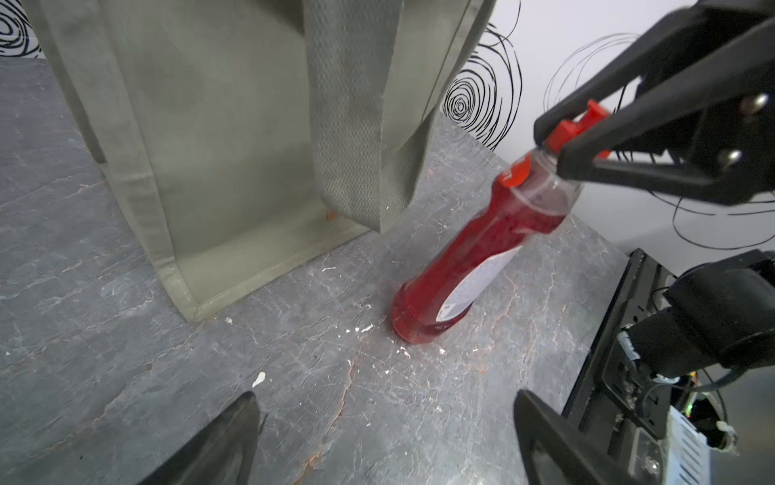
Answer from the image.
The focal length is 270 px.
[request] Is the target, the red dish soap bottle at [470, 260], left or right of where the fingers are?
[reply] Right
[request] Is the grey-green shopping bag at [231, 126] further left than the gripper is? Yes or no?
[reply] Yes
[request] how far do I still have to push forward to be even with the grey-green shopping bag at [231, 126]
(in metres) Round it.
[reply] About 0.09 m
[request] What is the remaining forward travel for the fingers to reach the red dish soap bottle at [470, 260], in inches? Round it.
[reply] About 4 in
